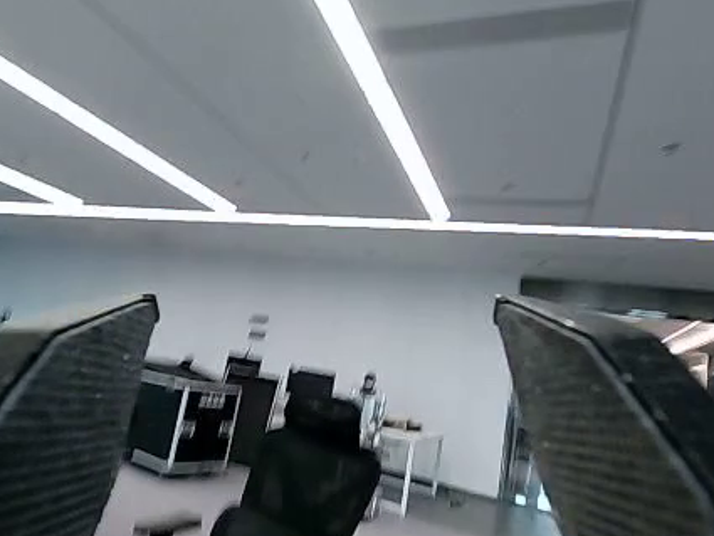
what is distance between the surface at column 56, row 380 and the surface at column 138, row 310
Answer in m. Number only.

0.026

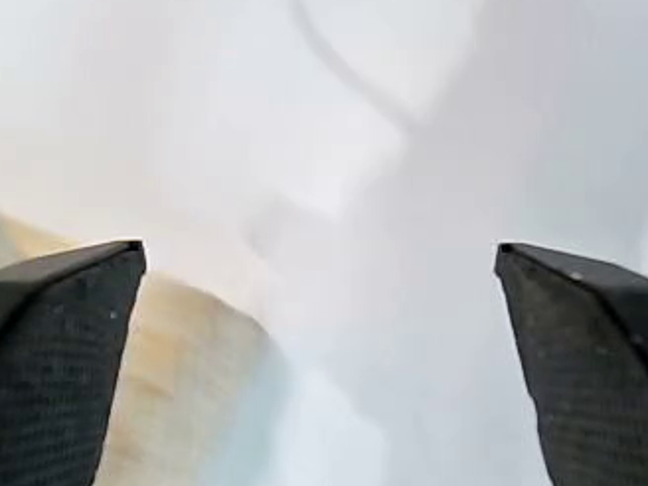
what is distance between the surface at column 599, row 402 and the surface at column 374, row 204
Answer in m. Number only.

0.092

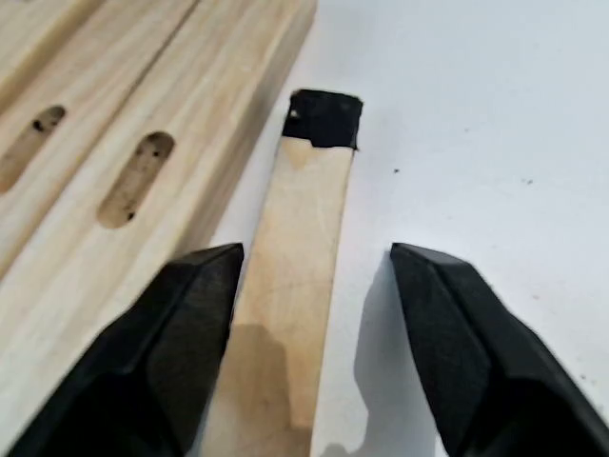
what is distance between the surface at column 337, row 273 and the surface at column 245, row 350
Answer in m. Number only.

0.038

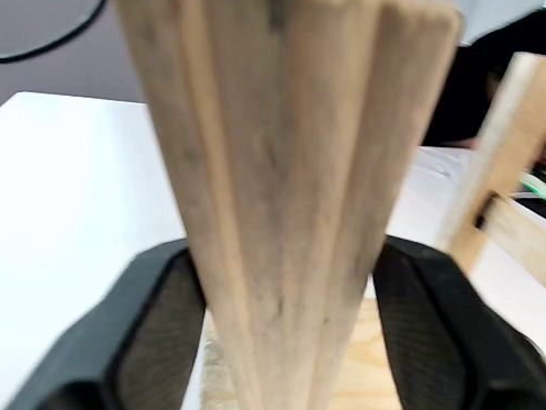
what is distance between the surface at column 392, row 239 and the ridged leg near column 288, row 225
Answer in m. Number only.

0.034

